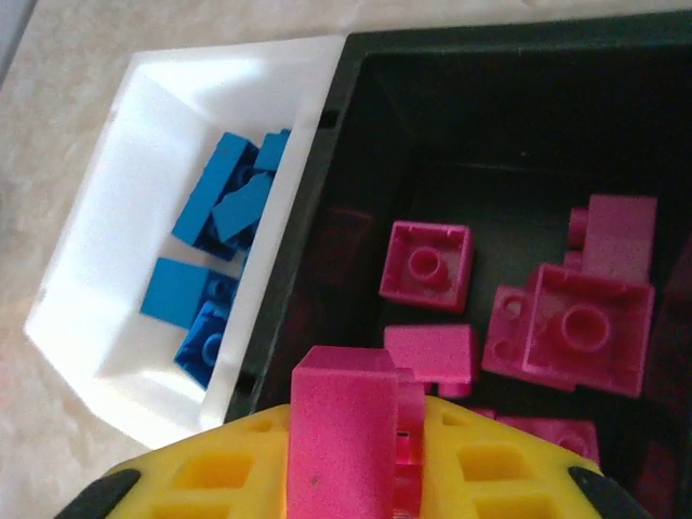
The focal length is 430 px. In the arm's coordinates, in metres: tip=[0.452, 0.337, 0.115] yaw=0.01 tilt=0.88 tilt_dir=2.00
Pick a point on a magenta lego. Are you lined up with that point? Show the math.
Magenta lego: pixel (343, 427)
Going straight down, the gripper lands at: (449, 416)
Gap right in the picture ≈ 0.010 m, after correcting for the viewing angle (in raw pixels, the point is left of the landing spot)
Gap up in the picture ≈ 0.001 m
Picture right, in the arm's axes = (cos(yaw), sin(yaw)) = (cos(0.01), sin(0.01)) = (1.000, 0.010)
Picture up, in the arm's axes = (-sin(yaw), cos(yaw)) = (-0.010, 1.000)
Move = gap right * picture right + gap up * picture up = 0.010 * (1.000, 0.010) + 0.001 * (-0.010, 1.000) = (0.010, 0.001) m
Target = tip + move = (0.452, 0.337) + (0.010, 0.001) = (0.462, 0.338) m
Distance to move = sqrt(0.010^2 + 0.001^2) = 0.010 m
Lined up (within 0.02 m)? 0.010 < 0.02, so yes
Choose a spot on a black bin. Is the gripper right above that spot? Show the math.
Black bin: pixel (324, 249)
Going straight down, the gripper lands at: (449, 416)
Gap right in the picture ≈ -0.022 m
Gap up in the picture ≈ 0.055 m
Picture right, in the arm's axes = (cos(yaw), sin(yaw)) = (cos(0.01), sin(0.01)) = (1.000, 0.010)
Picture up, in the arm's axes = (-sin(yaw), cos(yaw)) = (-0.010, 1.000)
Move = gap right * picture right + gap up * picture up = -0.022 * (1.000, 0.010) + 0.055 * (-0.010, 1.000) = (-0.023, 0.055) m
Target = tip + move = (0.452, 0.337) + (-0.023, 0.055) = (0.429, 0.392) m
Distance to move = sqrt((-0.023)^2 + 0.055^2) = 0.060 m
Lined up (within 0.02 m)? 0.060 >= 0.02, so no
